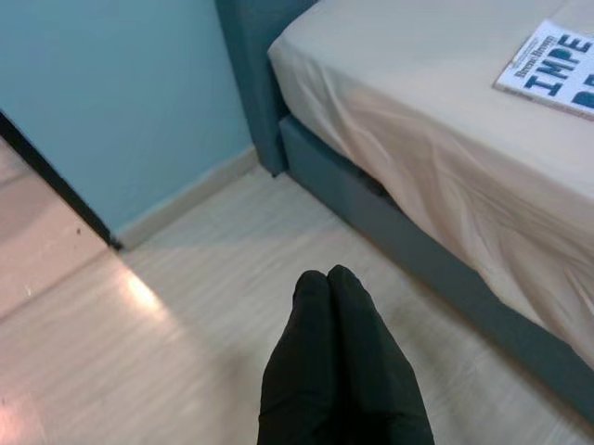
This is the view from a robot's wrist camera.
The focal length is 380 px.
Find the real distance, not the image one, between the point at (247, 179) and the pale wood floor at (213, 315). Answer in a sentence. The point at (247, 179) and the pale wood floor at (213, 315) are 39.3 centimetres apart.
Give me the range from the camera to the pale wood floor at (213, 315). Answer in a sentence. Seen from the camera, the pale wood floor at (213, 315) lies at a depth of 83.6 centimetres.
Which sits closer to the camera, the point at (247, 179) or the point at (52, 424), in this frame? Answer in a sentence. Comparing how far the point at (247, 179) and the point at (52, 424) are from the camera, the nearer is the point at (52, 424).
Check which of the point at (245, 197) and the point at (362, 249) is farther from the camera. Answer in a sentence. As for the point at (245, 197) and the point at (362, 249), the farther away is the point at (245, 197).
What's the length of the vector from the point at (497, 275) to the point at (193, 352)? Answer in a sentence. A straight line from the point at (497, 275) to the point at (193, 352) would be 60.2 centimetres long.
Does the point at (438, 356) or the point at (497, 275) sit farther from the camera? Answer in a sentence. Given the point at (438, 356) and the point at (497, 275), the farther one from the lens is the point at (438, 356).
